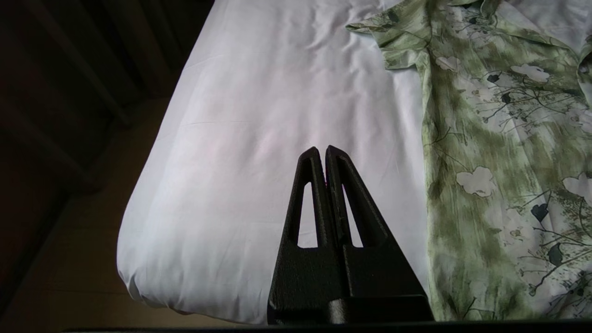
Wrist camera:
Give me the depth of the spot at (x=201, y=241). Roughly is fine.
31 cm.

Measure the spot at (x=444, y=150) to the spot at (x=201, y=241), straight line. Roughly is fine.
31 cm.

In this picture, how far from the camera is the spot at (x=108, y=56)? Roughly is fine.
123 cm.

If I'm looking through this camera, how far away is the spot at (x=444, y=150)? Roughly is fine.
37 cm.

